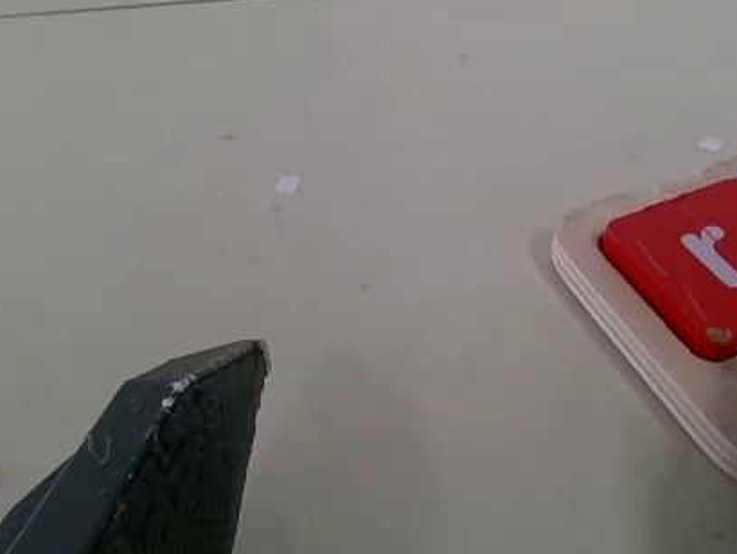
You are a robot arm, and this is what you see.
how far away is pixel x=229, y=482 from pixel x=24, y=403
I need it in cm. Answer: 5.2
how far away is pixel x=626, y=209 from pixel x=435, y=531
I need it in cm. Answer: 7.2
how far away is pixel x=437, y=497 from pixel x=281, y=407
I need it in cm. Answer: 2.9
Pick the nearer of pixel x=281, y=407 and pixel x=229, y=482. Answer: pixel x=229, y=482
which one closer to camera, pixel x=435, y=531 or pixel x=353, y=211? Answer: pixel x=435, y=531
